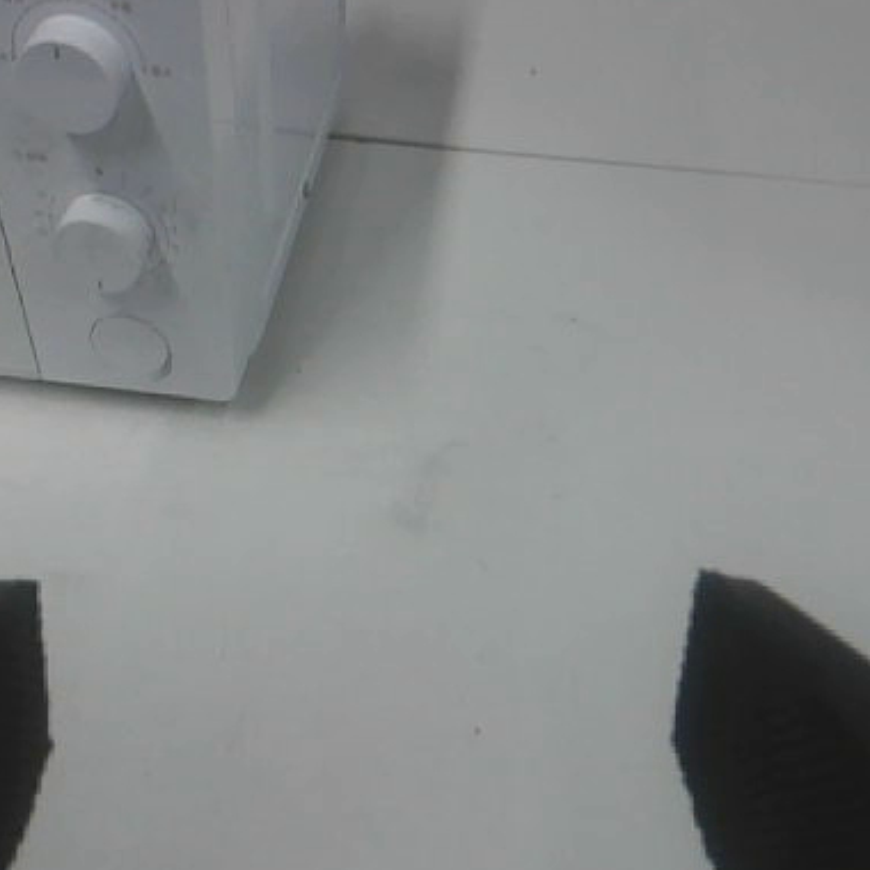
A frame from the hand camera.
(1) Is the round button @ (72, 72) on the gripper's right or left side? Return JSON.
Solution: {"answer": "left"}
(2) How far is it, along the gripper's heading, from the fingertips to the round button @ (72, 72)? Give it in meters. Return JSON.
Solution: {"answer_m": 0.302}
